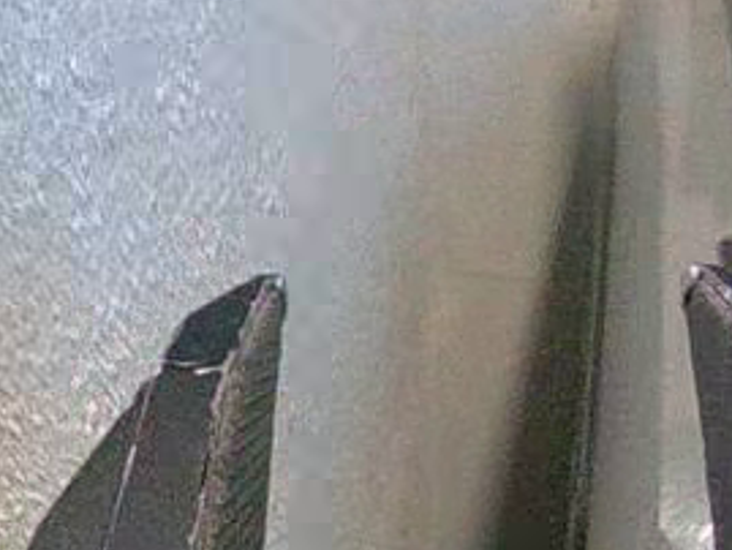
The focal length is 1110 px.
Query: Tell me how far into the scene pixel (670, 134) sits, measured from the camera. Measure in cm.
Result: 39 cm
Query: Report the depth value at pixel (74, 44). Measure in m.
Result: 0.26 m
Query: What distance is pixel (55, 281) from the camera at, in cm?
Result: 27 cm
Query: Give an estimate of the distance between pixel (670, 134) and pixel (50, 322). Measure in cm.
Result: 23 cm
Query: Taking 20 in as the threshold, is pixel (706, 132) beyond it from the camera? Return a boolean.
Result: false
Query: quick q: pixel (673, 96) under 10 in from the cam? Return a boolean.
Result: false
